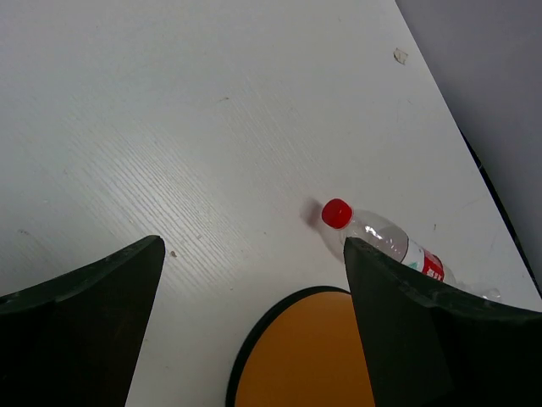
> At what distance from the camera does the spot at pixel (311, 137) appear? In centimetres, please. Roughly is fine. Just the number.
40
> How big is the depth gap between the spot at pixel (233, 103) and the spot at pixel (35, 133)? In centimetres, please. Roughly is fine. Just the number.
9
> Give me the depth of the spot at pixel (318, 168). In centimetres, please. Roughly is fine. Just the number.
41
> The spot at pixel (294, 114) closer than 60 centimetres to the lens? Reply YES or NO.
YES
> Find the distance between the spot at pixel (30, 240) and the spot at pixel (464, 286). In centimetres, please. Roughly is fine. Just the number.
60
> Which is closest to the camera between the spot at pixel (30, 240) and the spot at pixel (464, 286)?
spot at pixel (30, 240)
